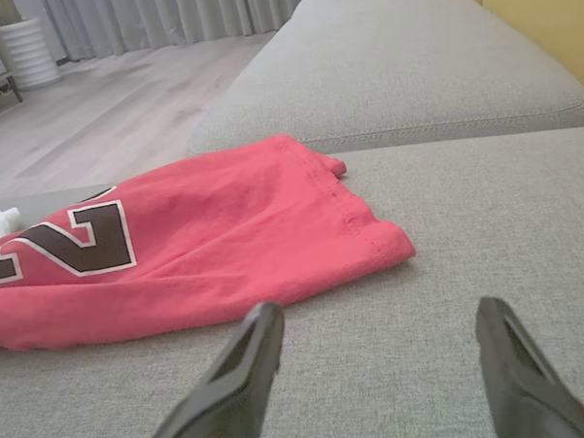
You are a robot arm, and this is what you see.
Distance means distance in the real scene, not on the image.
The straight-line distance between the spot at (484,16) and the spot at (174,99) is 168.7 centimeters.
The camera sees the spot at (484,16) at a depth of 94.0 centimeters.
Relative to the camera, the spot at (16,430) sits at a depth of 21.3 centimeters.
Measured from the camera, the closer of the spot at (291,394) and the spot at (180,225) is the spot at (291,394).
In camera coordinates, the spot at (174,99) has a depth of 236.3 centimeters.
Between the spot at (110,84) and the spot at (65,134), the greater distance from the camera belongs to the spot at (110,84).
The vector from the spot at (16,430) to the spot at (180,225) has a length of 14.1 centimeters.
